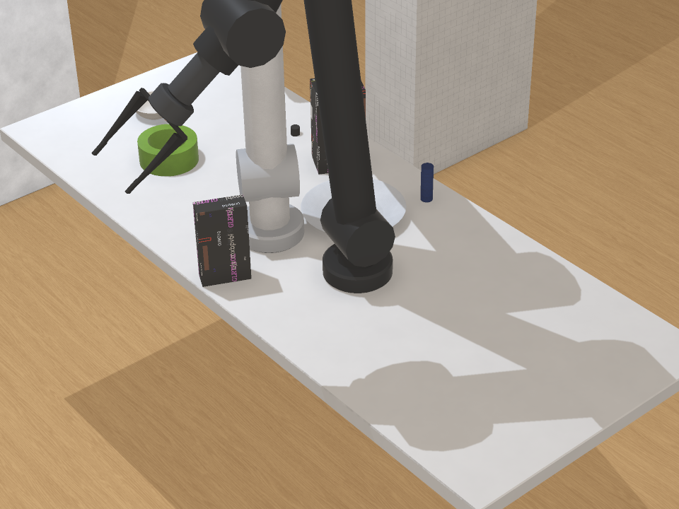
How wide is the box at (222,240), for grasping purposes?
roughly 0.09 m
